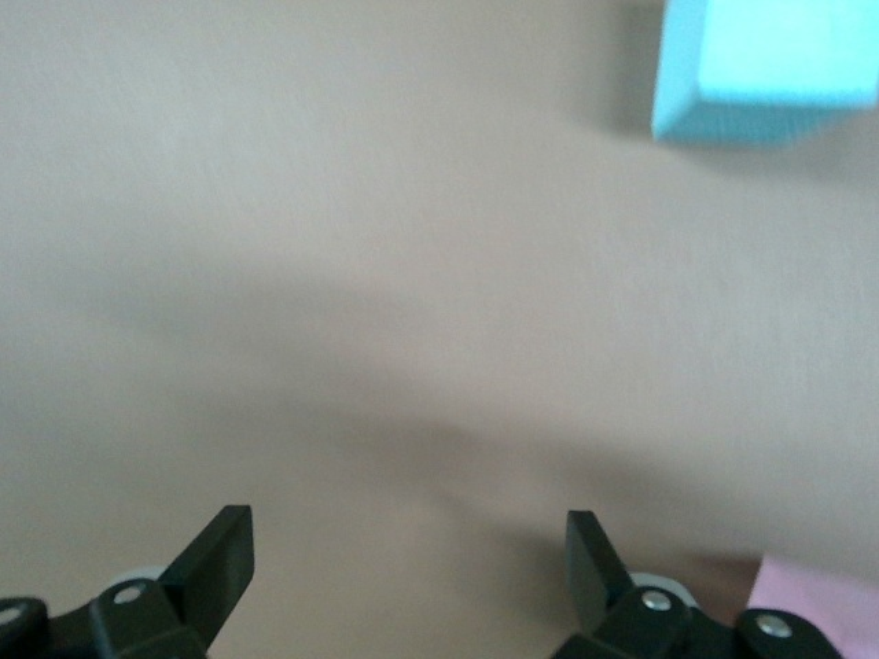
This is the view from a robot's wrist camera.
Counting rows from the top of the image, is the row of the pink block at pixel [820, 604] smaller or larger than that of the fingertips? larger
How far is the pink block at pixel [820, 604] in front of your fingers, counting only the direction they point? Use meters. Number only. 0.081
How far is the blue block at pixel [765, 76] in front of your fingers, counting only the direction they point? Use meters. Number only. 0.037
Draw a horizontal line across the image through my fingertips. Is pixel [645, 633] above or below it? below
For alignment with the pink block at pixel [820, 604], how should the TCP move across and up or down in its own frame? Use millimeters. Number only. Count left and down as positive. [-189, 73]
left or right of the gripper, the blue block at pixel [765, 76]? right
